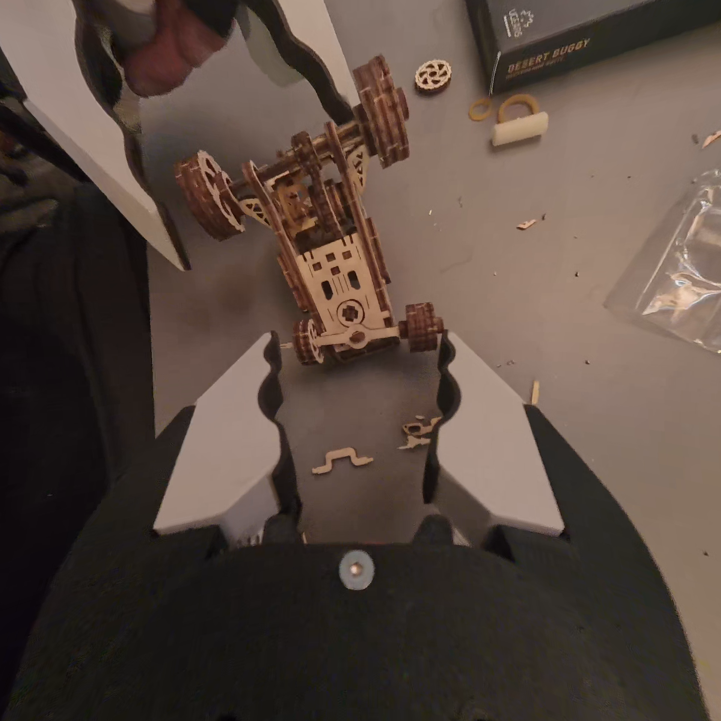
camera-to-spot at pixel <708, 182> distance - 140 mm
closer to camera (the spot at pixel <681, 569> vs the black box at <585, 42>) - the spot at pixel <681, 569>
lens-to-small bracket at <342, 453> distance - 154 mm
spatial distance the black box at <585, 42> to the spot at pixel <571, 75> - 15 mm
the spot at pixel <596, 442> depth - 135 mm
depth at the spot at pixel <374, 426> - 158 mm
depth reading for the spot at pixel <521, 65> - 160 mm
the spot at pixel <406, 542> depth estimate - 144 mm
